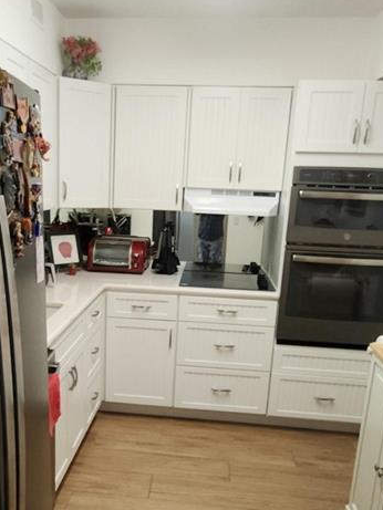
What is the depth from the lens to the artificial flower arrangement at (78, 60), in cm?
326.2
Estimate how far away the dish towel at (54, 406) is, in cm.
191.7
